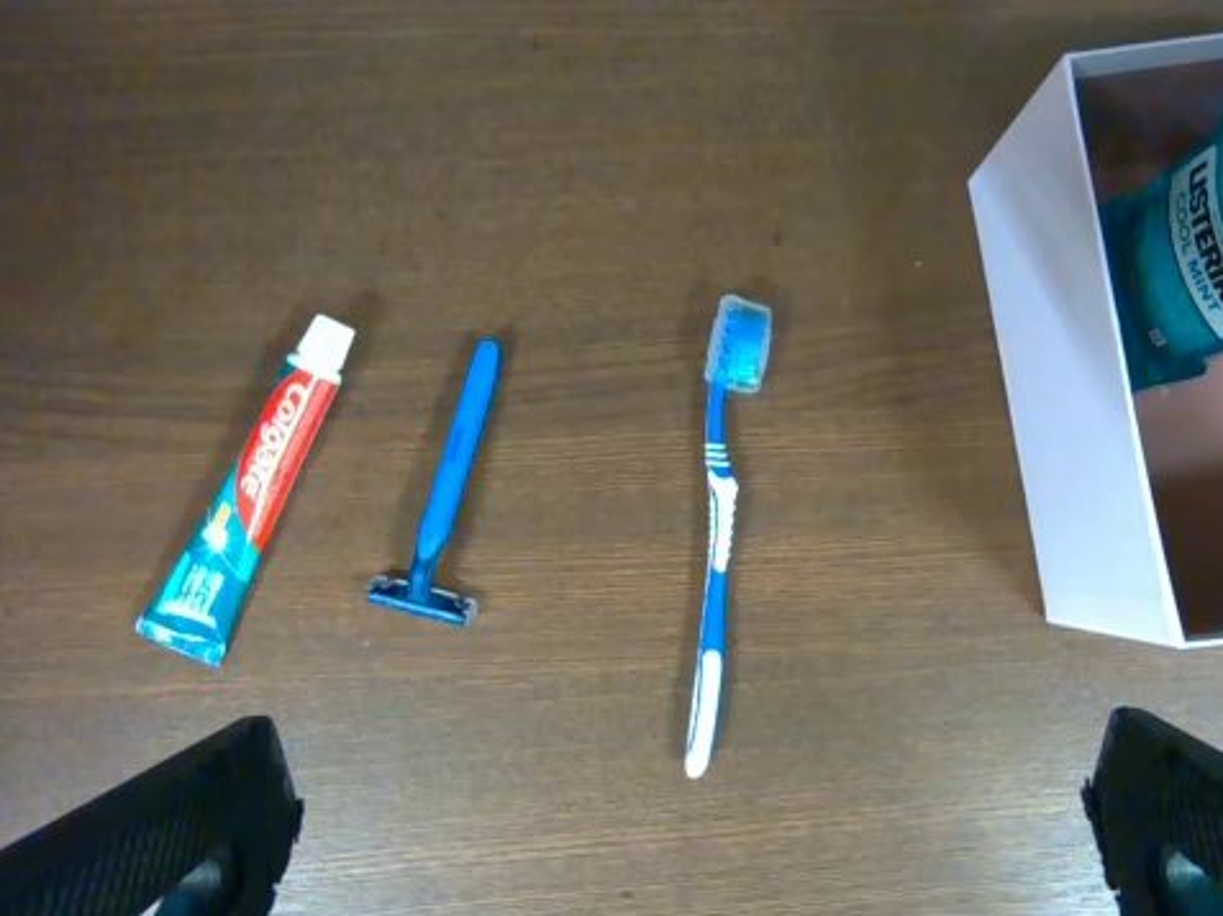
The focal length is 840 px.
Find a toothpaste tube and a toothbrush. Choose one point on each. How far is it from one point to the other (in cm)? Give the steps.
Toothpaste tube: pixel (188, 619), depth ≈ 32.0 cm
Toothbrush: pixel (739, 342), depth ≈ 33.3 cm
Difference in the image plane ≈ 24.0 cm
Depth difference = 33.3 − 32.0 = 1.3 cm
Distance = √(difference in the image plane² + depth difference²) = √(24.0² + 1.3²) = 24.0 cm
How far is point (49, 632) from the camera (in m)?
0.332
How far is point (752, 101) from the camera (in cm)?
36.0
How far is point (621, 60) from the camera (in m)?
0.362
